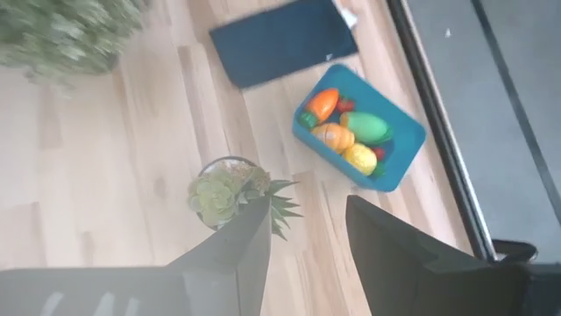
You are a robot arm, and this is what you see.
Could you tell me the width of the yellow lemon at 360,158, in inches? Approximately 2.0 inches.
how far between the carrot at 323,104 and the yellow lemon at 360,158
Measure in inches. Approximately 4.1 inches.
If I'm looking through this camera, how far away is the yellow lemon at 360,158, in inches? Approximately 17.0 inches.
